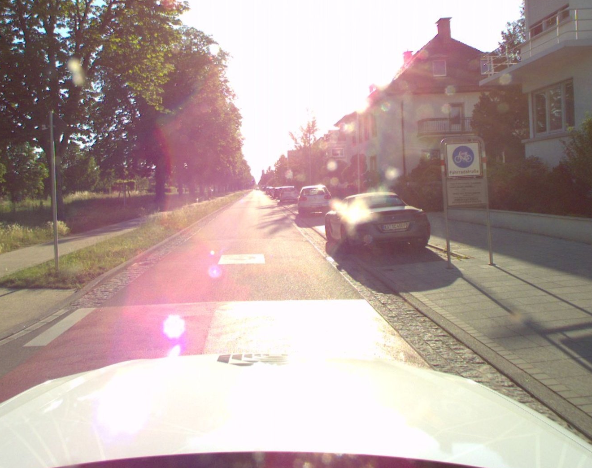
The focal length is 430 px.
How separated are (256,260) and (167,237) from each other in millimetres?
5573

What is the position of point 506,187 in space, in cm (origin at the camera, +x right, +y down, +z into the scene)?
(631, -147, 1404)

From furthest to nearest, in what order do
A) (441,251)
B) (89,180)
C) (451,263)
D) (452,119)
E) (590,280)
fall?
(89,180)
(452,119)
(441,251)
(451,263)
(590,280)

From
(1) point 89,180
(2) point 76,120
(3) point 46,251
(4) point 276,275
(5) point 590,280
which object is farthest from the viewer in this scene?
(1) point 89,180

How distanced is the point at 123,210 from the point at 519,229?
68.2 feet

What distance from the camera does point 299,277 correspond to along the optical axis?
7.65 metres

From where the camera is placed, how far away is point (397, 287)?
688cm

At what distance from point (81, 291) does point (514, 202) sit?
12.8m

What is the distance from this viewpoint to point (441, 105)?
31.3m

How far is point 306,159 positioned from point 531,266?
50890 millimetres

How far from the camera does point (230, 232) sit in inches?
589

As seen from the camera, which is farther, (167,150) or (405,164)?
(167,150)

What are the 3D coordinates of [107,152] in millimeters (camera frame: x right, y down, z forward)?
(-14803, -6193, 31942)

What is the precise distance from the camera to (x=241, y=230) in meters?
15.4

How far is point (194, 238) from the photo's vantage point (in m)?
13.6

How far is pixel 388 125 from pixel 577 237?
2297 cm

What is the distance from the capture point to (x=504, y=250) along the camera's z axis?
9.06 metres

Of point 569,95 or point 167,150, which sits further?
point 167,150

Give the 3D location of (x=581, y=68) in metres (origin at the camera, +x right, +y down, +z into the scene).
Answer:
(8.12, -4.76, 13.14)

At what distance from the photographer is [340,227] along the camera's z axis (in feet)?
34.8

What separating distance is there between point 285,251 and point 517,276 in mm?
5147

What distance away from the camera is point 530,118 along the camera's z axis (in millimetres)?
15769

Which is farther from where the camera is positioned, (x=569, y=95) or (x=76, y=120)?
(x=76, y=120)
